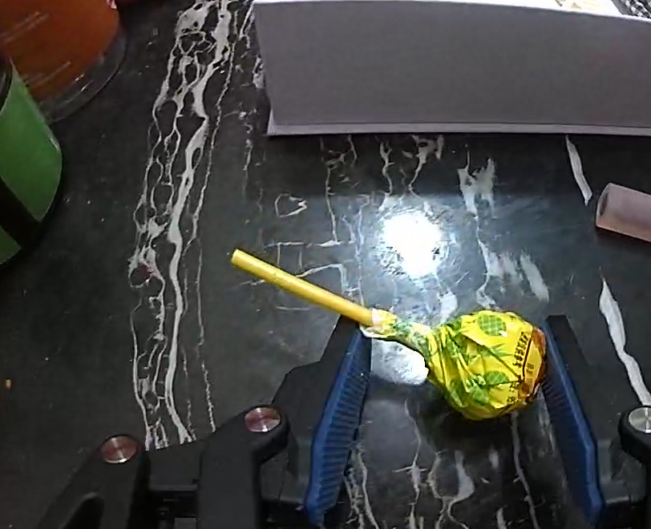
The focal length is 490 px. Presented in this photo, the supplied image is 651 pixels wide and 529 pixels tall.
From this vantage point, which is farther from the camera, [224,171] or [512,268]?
[224,171]

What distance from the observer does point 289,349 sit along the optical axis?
14.5 cm

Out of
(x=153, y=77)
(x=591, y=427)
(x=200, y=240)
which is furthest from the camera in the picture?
(x=153, y=77)

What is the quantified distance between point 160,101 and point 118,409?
12.5 centimetres

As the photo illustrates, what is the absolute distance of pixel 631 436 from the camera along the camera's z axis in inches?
2.64

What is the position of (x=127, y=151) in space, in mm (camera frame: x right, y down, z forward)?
(-82, -42, 184)

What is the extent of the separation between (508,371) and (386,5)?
10.6cm

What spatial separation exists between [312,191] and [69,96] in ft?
0.41

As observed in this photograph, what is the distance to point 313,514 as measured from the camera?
71 millimetres

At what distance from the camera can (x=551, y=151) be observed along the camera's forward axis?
168 mm

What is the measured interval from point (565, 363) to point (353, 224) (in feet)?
0.29

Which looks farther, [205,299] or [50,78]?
[50,78]

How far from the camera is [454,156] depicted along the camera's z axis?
17.0 cm

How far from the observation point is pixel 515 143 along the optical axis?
0.561 ft

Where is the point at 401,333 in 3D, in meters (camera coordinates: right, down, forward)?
(0.017, 0.016, 0.111)

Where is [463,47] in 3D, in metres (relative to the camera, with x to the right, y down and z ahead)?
(0.042, -0.068, 0.140)

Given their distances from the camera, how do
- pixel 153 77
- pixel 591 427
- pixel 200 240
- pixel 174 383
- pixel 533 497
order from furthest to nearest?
pixel 153 77 > pixel 200 240 > pixel 174 383 > pixel 533 497 > pixel 591 427

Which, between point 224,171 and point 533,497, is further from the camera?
point 224,171

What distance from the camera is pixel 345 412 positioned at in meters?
0.10

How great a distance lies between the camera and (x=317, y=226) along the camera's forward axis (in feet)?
0.53

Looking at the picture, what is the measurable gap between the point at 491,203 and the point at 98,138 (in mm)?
161

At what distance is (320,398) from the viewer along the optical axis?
0.297ft

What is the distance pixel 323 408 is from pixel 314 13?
0.11 metres
